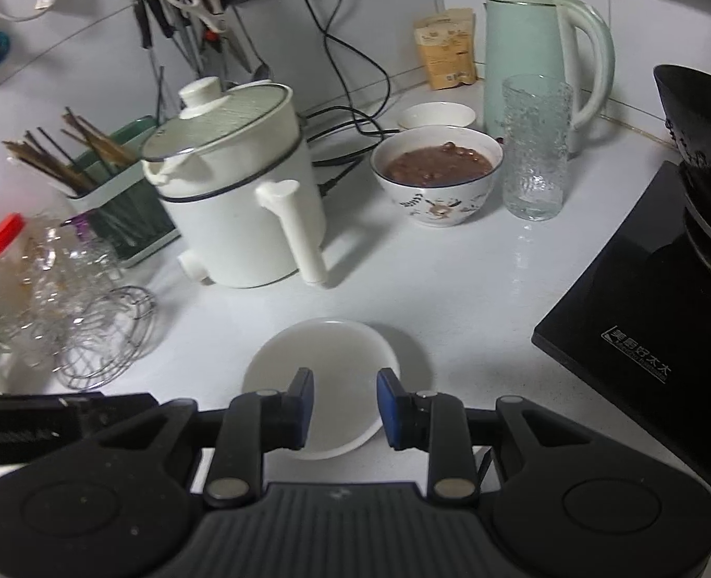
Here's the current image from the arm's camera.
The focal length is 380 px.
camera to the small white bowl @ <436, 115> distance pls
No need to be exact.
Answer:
53 centimetres
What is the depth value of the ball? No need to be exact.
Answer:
The camera can't see the ball from here.
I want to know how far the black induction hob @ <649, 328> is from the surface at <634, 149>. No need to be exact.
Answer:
39 centimetres
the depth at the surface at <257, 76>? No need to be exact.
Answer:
49 centimetres
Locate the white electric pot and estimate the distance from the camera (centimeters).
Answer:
<238, 190>, 33 centimetres
